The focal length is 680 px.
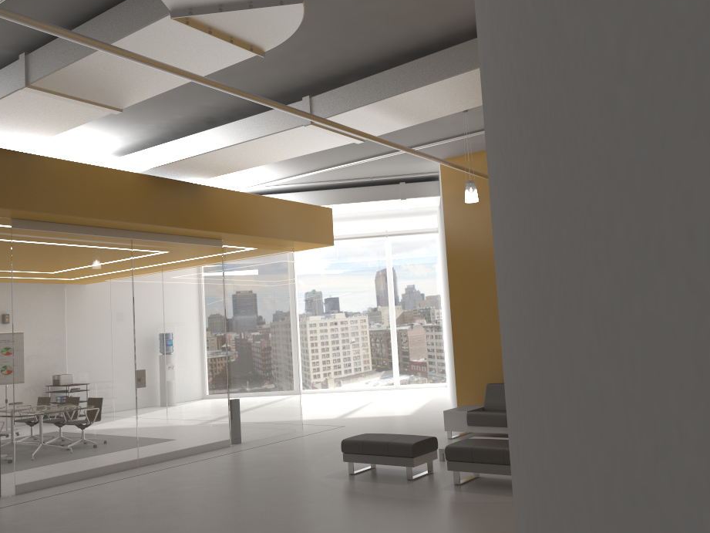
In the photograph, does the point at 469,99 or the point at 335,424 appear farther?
the point at 335,424

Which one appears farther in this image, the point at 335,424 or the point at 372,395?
the point at 372,395

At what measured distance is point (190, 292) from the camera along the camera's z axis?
410 inches

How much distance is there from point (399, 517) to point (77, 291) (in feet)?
17.3

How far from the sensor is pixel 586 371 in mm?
1537

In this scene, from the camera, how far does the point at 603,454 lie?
4.69 feet

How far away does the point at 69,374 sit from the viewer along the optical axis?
869 centimetres

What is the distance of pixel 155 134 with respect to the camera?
9306 mm

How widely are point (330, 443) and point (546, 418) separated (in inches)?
340

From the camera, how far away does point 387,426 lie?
1199 centimetres

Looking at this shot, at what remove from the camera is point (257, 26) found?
213 inches

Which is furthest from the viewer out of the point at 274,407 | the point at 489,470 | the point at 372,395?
the point at 372,395

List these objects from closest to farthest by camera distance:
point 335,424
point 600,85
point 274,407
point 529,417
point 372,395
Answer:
point 600,85, point 529,417, point 274,407, point 335,424, point 372,395

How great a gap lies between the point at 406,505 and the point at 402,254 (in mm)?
13517

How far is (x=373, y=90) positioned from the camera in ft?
23.5

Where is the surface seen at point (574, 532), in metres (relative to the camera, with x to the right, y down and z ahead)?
(0.58, 0.70, 1.80)

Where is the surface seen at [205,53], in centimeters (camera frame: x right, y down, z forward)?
(-128, -182, 586)

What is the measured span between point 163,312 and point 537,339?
848 cm

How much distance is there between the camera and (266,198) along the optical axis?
1126 centimetres

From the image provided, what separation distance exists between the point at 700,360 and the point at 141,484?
27.2ft

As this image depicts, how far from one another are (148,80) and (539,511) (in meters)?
5.39

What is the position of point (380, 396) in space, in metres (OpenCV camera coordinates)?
(0.65, 3.34, 17.52)
